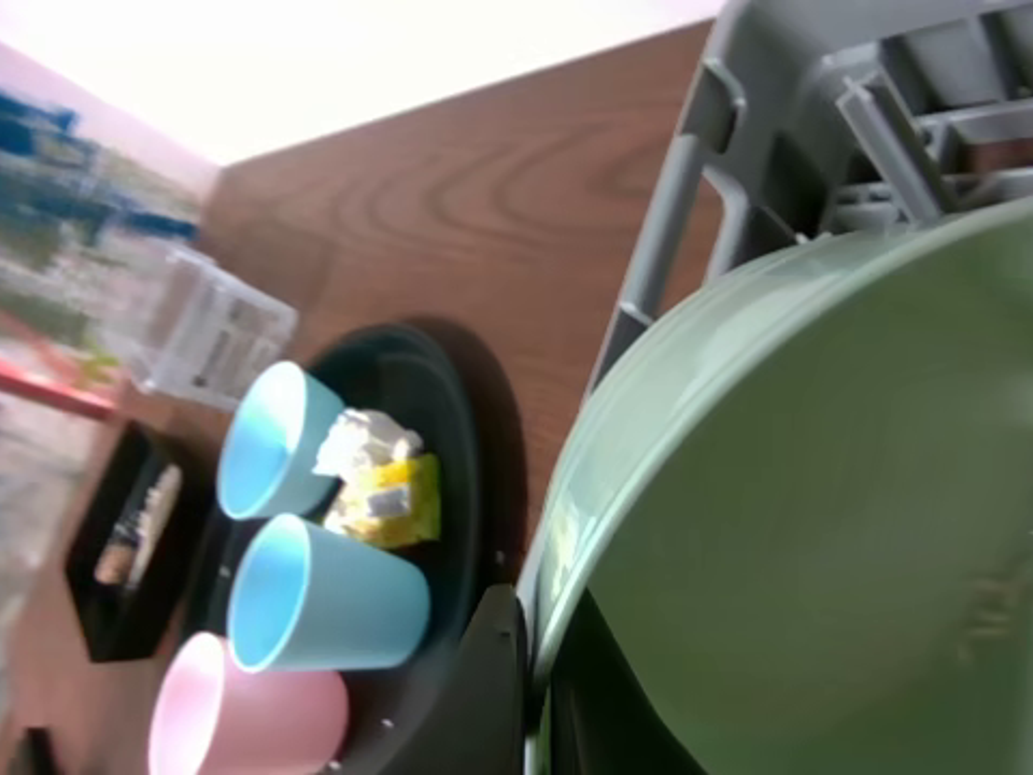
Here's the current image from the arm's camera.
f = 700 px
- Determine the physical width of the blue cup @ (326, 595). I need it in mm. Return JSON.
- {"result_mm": 65}
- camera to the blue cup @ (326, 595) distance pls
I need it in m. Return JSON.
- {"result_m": 0.330}
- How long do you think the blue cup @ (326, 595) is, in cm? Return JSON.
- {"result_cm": 10.4}
